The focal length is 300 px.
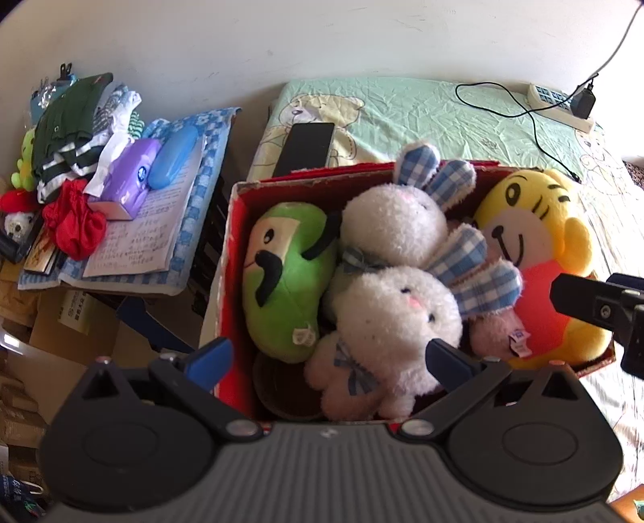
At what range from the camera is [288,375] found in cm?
24.2

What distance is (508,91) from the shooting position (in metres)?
0.459

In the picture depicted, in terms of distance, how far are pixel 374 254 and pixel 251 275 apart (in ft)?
0.288

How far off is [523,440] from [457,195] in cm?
20.7

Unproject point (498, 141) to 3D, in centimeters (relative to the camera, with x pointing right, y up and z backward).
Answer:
(28.3, 21.5, -42.1)

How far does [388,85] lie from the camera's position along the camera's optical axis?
0.513 metres

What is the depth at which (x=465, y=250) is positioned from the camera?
18.5cm

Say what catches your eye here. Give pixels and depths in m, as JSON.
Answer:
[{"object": "yellow tiger", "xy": [523, 241], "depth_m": 0.192}, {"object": "purple tissue pack", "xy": [129, 177], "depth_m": 0.395}, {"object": "power strip", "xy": [560, 110], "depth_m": 0.422}, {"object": "dark phone", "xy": [307, 146], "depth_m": 0.421}, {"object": "blue case", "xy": [173, 157], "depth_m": 0.448}, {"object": "red cardboard box", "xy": [238, 225], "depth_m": 0.233}]

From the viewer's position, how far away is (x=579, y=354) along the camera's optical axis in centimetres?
13.9

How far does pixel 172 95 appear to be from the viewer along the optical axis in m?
0.573

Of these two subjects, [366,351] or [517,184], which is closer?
[366,351]

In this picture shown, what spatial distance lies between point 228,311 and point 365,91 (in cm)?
50.1

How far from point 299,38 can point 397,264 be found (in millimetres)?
539

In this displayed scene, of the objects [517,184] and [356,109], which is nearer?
[517,184]

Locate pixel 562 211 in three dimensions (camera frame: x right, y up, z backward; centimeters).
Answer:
(17.0, 4.1, -17.0)

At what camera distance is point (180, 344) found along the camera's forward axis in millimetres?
943

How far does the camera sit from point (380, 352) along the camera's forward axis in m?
0.152

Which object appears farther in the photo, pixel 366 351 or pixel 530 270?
pixel 530 270
